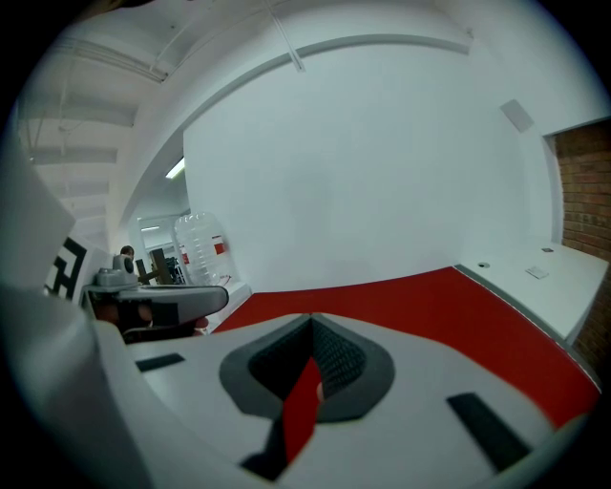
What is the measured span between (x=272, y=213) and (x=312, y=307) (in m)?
0.508

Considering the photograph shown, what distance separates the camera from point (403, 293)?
535 millimetres

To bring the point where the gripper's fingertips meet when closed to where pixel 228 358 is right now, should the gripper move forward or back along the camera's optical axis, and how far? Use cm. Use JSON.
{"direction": "back", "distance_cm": 6.1}

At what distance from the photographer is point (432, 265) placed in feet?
1.978

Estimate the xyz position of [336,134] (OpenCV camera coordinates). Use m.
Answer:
(0.132, -0.520, 0.584)

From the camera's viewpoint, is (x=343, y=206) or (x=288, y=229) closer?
(x=343, y=206)

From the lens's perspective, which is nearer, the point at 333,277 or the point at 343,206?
the point at 343,206

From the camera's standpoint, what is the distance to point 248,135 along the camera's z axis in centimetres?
67.5

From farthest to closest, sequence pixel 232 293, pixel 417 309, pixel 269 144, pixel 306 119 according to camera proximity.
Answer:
1. pixel 232 293
2. pixel 269 144
3. pixel 306 119
4. pixel 417 309

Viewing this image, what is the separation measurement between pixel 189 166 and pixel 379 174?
125.7 cm

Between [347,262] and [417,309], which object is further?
[347,262]

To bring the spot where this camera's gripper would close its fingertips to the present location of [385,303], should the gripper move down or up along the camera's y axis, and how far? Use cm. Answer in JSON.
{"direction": "down", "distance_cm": 18.9}

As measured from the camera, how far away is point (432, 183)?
20.79 inches

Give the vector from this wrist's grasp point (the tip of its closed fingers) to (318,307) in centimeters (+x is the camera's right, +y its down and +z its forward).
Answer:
(5.0, 23.3, 51.1)

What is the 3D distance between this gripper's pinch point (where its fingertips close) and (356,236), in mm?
616

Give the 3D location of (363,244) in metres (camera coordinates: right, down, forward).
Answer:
(0.262, 0.002, 0.669)

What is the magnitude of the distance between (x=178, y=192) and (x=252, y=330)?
3.702 m

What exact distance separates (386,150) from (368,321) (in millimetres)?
727

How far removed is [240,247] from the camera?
2.749 ft

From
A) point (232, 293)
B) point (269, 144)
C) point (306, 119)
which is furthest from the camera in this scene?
point (232, 293)

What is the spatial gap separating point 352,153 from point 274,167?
0.393 m

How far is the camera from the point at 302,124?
0.605m

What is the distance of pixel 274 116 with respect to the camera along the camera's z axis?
0.622 metres

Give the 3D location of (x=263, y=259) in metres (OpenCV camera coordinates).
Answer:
(-0.266, 0.092, 0.814)

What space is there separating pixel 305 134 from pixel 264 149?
227 millimetres

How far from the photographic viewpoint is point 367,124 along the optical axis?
21.28 inches

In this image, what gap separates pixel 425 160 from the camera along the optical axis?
514mm
